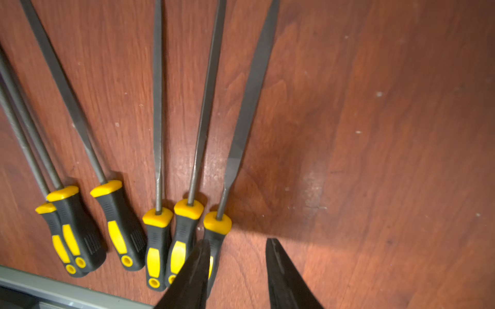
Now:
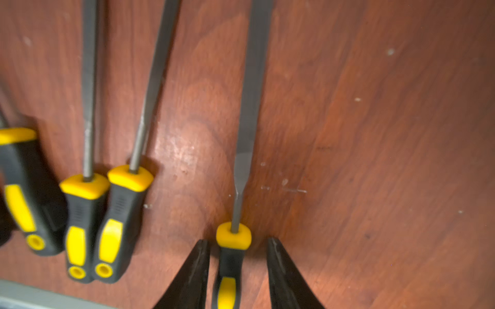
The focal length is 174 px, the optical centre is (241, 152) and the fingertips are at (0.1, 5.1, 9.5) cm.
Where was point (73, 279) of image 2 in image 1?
[151, 288]
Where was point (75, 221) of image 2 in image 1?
[152, 244]
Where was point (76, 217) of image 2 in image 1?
[153, 241]
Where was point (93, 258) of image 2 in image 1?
[166, 271]
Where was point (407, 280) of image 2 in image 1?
[439, 281]
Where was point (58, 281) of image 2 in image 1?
[135, 291]
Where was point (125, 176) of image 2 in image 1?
[185, 208]
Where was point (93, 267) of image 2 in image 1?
[166, 278]
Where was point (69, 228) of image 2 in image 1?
[148, 249]
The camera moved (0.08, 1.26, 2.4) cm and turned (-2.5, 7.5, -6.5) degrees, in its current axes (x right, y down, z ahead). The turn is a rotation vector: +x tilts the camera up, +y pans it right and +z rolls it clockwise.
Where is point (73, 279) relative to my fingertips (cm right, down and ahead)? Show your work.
Same point in image 1: (151, 288)
Lens distortion: small
Corrected for the turn = (151, 288) rotated by (2.5, -7.5, 6.5) degrees = (108, 274)
Shift in x = 108 − 73 = 35 px
Pixels from centre = 108 − 241 = -133 px
Depth = (focal length × move right − pixels from centre × move ahead) ÷ shift = (174 × 0.08 − (-133) × 2.4) ÷ 35 = (13.92 − (-319.2)) ÷ 35 = 333.12 ÷ 35 = 9.5 cm
Right of the camera ≈ -9.2 cm
Down from the camera ≈ 6.5 cm
From the fingertips = (right, down, depth) − fingertips = (-9.2, 6.5, 9.5) − (0.1, 5.1, 9.5) = (-9.3, 1.4, 0.0) cm
Between the fingers? no
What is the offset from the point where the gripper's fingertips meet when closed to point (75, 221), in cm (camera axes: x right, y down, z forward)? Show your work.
Same point in image 1: (152, 244)
Lens distortion: small
Corrected for the turn = (152, 244) rotated by (2.5, -7.5, 6.5) degrees = (113, 229)
Shift in x = 113 − 75 = 38 px
Pixels from centre = 113 − 241 = -128 px
Depth = (focal length × move right − pixels from centre × move ahead) ÷ shift = (174 × 0.08 − (-128) × 2.4) ÷ 38 = (13.92 − (-307.2)) ÷ 38 = 321.12 ÷ 38 = 8.5 cm
Right of the camera ≈ -8.1 cm
Down from the camera ≈ 3.1 cm
From the fingertips = (right, down, depth) − fingertips = (-8.1, 3.1, 8.5) − (0.1, 5.1, 9.5) = (-8.2, -2.0, -1.0) cm
Between the fingers? no
